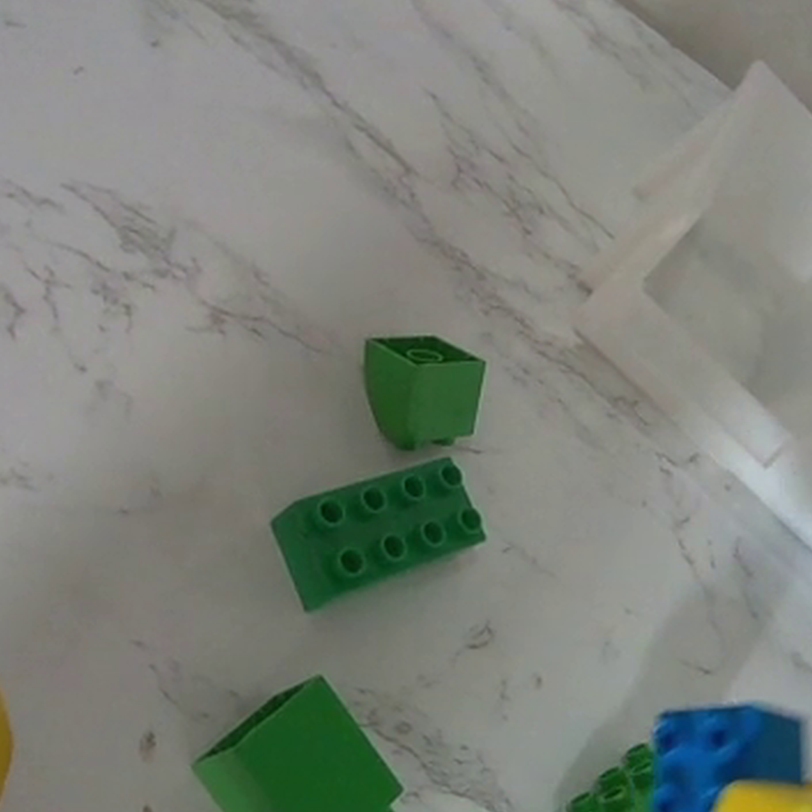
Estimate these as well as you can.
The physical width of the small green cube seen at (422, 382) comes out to 3.9 centimetres.
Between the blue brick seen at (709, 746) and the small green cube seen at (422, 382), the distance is 14.8 centimetres.
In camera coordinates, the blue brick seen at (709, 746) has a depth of 21.1 centimetres.
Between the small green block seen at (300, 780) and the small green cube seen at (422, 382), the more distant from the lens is the small green cube.
